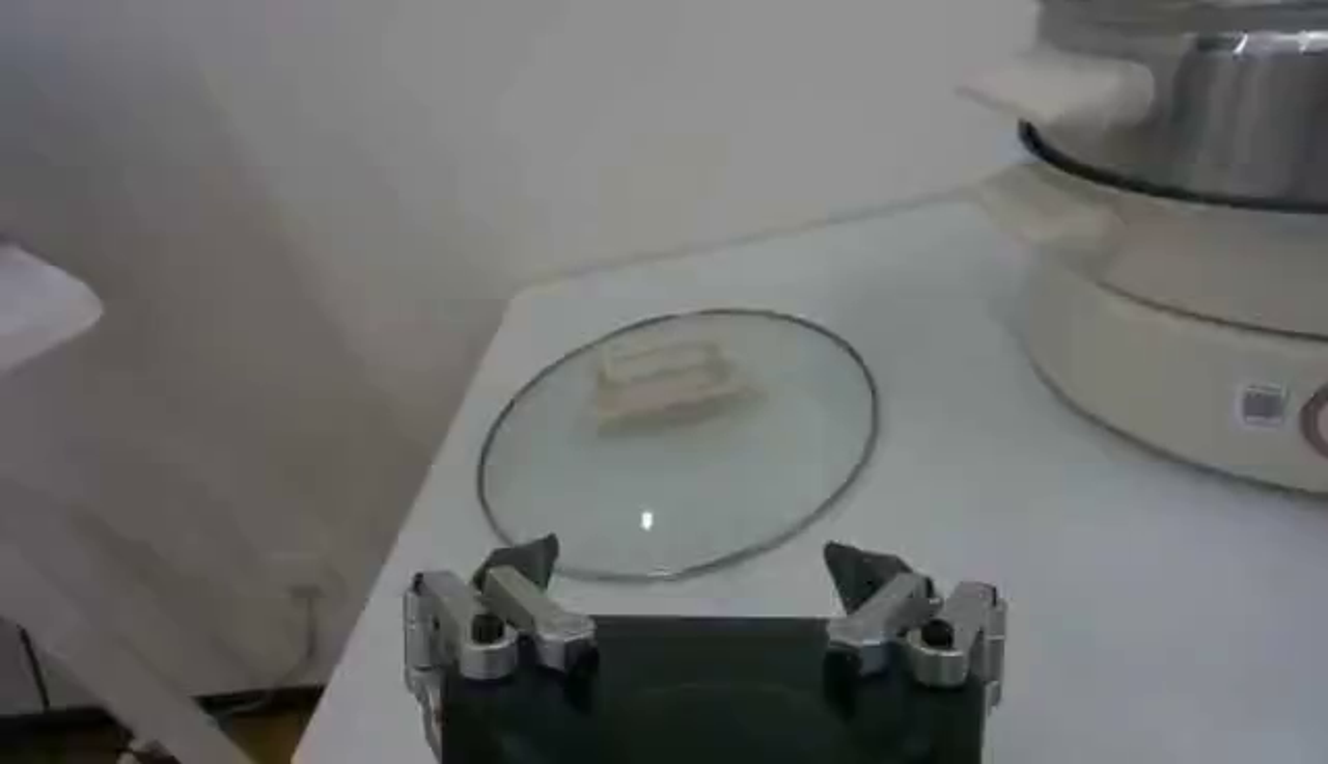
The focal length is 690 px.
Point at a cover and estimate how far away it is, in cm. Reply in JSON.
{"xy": [679, 441], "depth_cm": 46.9}
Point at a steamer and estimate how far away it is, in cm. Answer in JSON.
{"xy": [1194, 144], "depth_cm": 26.8}
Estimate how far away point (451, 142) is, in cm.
67.9
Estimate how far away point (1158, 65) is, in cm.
26.6
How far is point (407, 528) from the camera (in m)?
0.465
